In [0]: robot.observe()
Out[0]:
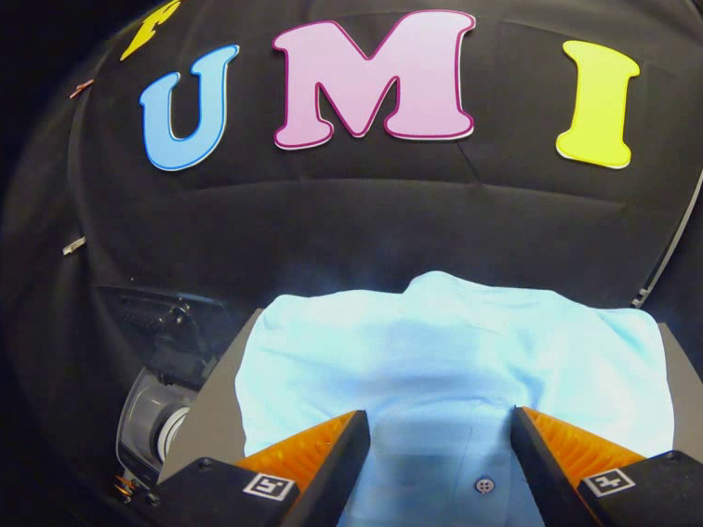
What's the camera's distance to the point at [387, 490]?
About 112 millimetres.
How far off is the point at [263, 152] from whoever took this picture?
About 539 millimetres.
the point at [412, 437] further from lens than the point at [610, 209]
No.
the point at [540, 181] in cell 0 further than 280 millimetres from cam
Yes.
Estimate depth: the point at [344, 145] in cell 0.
About 500 millimetres.
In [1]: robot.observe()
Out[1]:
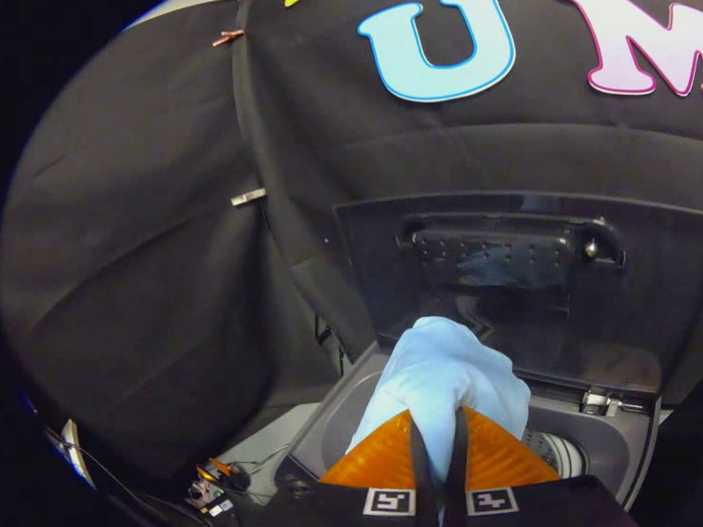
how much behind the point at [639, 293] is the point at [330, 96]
About 465 millimetres.
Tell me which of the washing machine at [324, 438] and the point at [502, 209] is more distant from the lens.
The washing machine at [324, 438].
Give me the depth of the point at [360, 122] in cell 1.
About 600 millimetres.
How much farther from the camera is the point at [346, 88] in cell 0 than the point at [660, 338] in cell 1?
302 millimetres.
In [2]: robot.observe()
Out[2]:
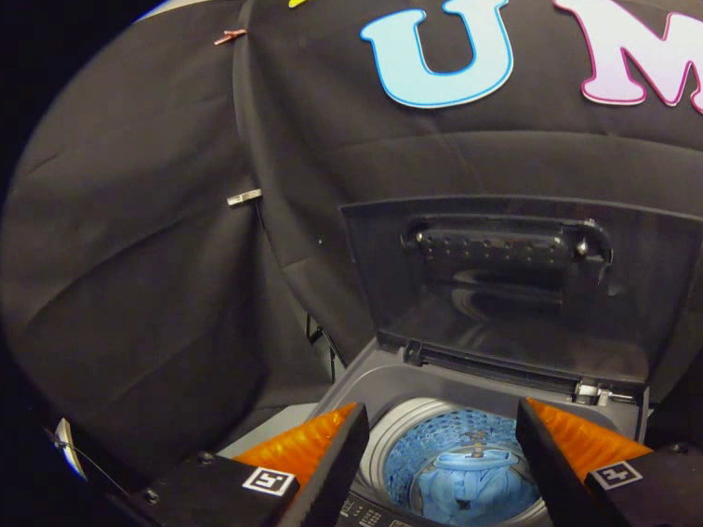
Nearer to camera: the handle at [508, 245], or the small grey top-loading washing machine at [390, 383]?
The handle.
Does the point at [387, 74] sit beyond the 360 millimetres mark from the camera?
Yes.
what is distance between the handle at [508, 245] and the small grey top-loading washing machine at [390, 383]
About 257 millimetres.
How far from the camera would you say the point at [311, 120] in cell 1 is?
About 683 millimetres.
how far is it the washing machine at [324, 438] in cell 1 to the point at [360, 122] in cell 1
About 649 millimetres.
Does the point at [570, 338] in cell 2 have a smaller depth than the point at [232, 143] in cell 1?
Yes.
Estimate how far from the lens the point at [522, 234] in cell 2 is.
About 204 millimetres.
